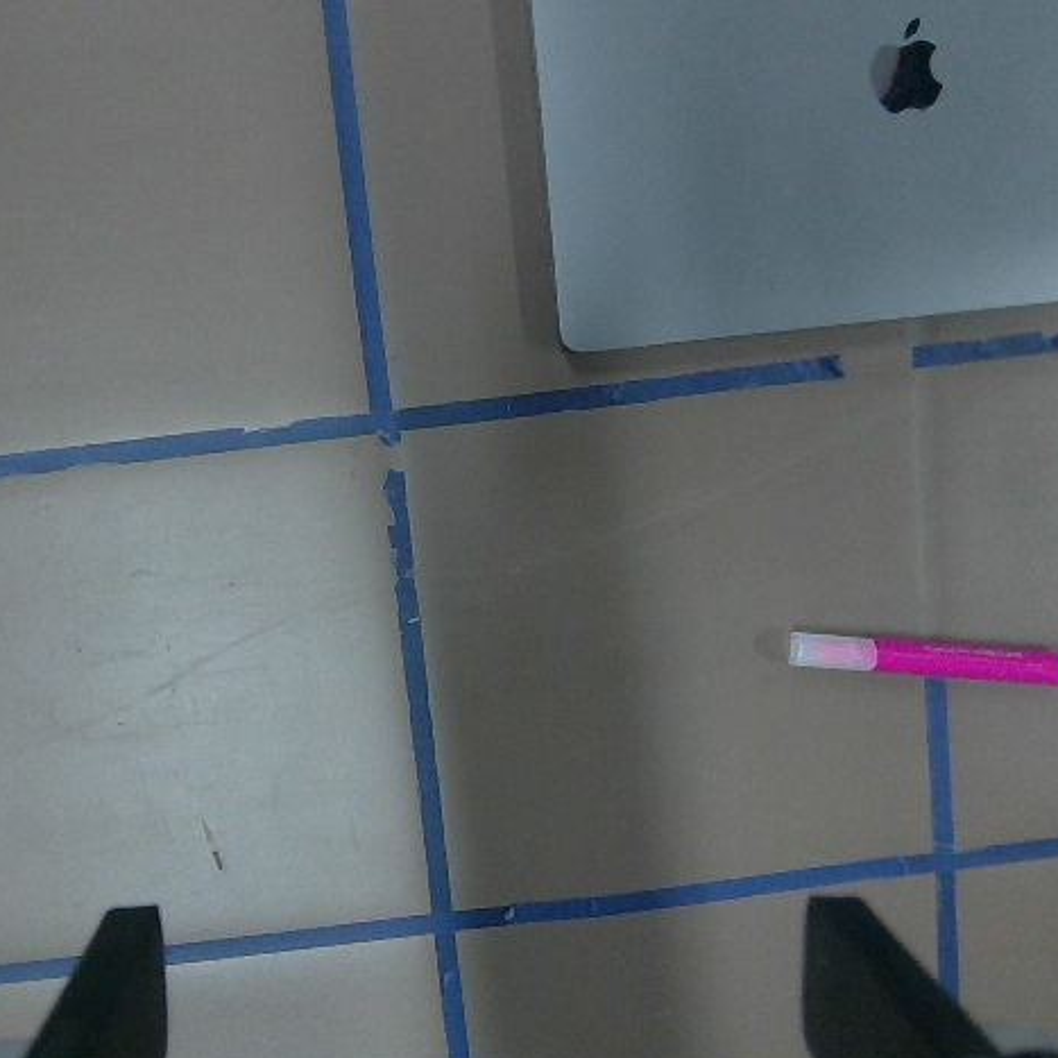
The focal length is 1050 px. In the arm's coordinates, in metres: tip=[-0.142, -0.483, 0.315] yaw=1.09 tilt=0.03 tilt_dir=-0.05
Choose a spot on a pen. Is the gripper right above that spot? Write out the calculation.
Pen: at (934, 658)
Spot straight below the gripper: (415, 583)
Gap right in the picture ≈ 0.236 m
Gap up in the picture ≈ -0.037 m
Picture right, in the arm's axes = (cos(yaw), sin(yaw)) = (cos(1.09), sin(1.09)) = (0.462, 0.887)
Picture up, in the arm's axes = (-sin(yaw), cos(yaw)) = (-0.887, 0.462)
Move = gap right * picture right + gap up * picture up = 0.236 * (0.462, 0.887) + (-0.037) * (-0.887, 0.462) = (0.142, 0.192) m
Goal = tip + move = (-0.142, -0.483) + (0.142, 0.192) = (0.000, -0.291) m
Length of the move = sqrt(0.142^2 + 0.192^2) = 0.239 m
Lined up (within 0.02 m)? 0.239 >= 0.02, so no
